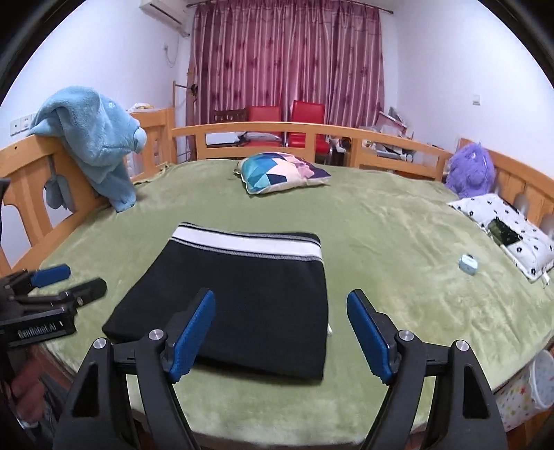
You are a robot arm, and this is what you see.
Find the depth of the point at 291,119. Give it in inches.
About 83.9 inches.
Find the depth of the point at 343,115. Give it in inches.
About 85.9 inches.
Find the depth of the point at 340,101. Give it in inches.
About 82.4 inches.
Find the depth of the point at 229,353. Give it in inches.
About 9.0 inches.
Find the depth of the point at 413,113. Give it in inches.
About 67.9 inches.
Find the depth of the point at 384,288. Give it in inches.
About 15.0 inches.
